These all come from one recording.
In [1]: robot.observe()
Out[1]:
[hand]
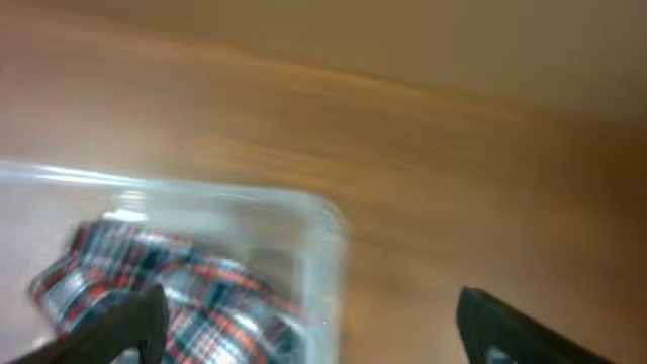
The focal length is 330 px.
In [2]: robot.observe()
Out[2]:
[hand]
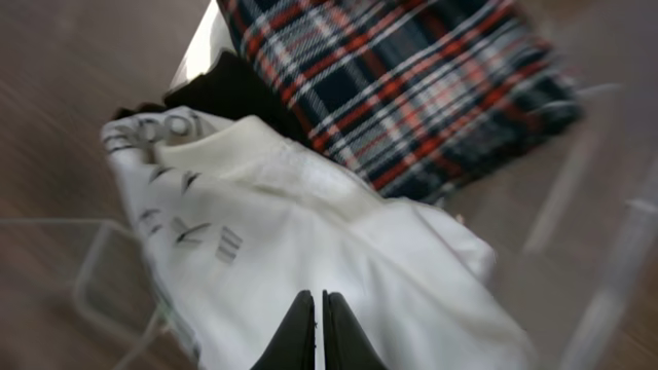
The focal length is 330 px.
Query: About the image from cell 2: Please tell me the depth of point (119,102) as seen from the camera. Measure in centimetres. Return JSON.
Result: {"estimate_cm": 26.3}
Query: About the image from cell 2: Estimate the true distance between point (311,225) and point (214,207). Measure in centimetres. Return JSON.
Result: {"estimate_cm": 4.8}
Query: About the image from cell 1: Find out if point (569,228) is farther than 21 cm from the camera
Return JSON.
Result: {"estimate": true}
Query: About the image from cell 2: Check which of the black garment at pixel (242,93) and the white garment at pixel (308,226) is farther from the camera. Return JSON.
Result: {"estimate": "black garment"}
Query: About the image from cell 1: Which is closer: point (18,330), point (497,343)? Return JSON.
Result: {"estimate": "point (497,343)"}
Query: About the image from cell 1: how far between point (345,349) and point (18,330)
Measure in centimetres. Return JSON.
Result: {"estimate_cm": 30.9}
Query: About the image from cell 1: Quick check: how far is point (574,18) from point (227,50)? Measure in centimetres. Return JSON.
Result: {"estimate_cm": 39.9}
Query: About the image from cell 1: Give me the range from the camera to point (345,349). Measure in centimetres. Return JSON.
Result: {"estimate_cm": 32.3}
